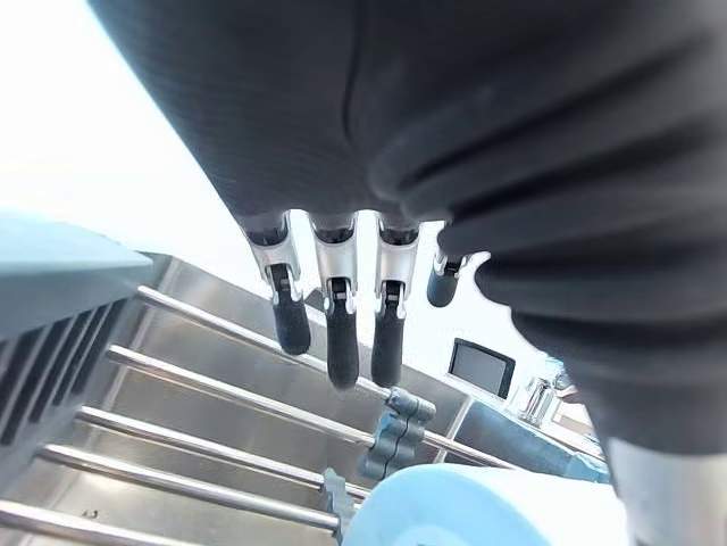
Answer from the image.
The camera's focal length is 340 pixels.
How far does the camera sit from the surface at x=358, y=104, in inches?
Approximately 2.5 in
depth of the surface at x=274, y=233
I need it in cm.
Approximately 10.7 cm
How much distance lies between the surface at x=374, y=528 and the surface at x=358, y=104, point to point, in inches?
Approximately 4.8 in
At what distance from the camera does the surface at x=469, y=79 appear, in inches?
Approximately 2.2 in
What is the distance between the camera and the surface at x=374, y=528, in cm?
Approximately 11.1 cm
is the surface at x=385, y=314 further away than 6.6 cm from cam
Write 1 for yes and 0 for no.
1
